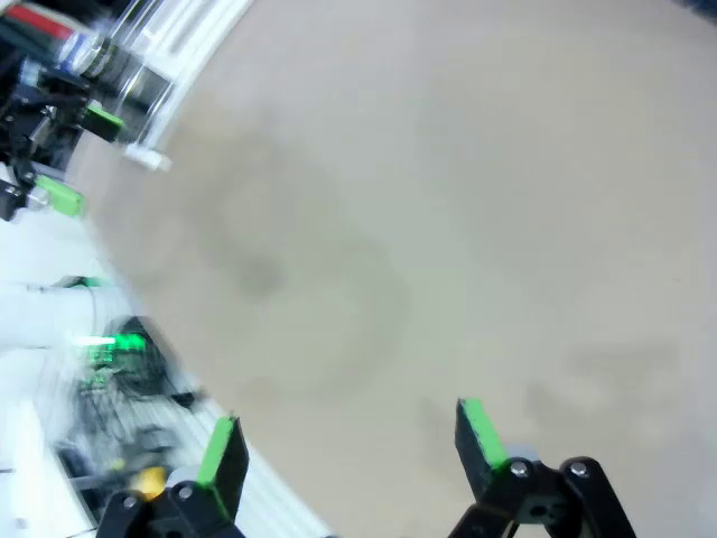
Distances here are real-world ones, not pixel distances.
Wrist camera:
I want to know how far the spot at pixel 341,362 is from the spot at pixel 676,204. A rough figure will do.

approx. 29 cm

Guess how far the spot at pixel 341,362 is from the lens. A rough figure will do.

approx. 33 cm

farther from camera: the spot at pixel 184,416 or the spot at pixel 482,280?

the spot at pixel 184,416

